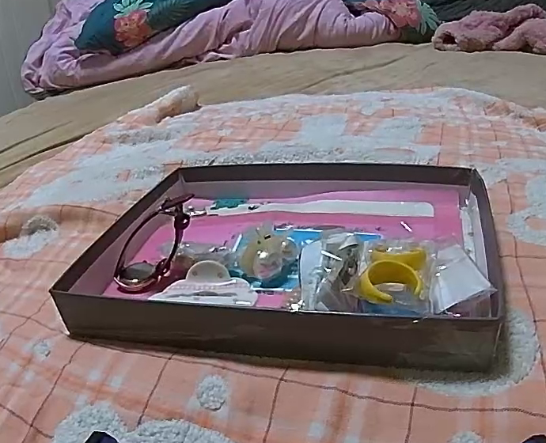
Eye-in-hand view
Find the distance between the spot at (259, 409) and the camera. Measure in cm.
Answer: about 25.4 centimetres
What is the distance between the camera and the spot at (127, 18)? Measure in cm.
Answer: about 150.2 centimetres
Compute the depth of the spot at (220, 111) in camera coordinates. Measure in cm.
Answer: about 87.2 centimetres
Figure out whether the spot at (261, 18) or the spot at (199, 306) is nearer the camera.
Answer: the spot at (199, 306)
